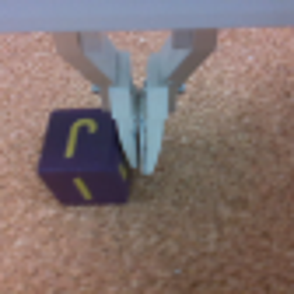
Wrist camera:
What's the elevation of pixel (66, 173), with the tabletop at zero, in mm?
approx. 38 mm

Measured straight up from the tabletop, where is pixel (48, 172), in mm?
approx. 39 mm

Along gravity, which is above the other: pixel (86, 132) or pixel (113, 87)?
pixel (86, 132)

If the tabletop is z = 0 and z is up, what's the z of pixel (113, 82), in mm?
approx. 27 mm

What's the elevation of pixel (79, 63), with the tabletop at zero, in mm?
approx. 43 mm

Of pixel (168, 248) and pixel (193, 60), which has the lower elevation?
pixel (168, 248)

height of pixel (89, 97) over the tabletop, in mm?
approx. 0 mm

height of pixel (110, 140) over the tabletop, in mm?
approx. 42 mm

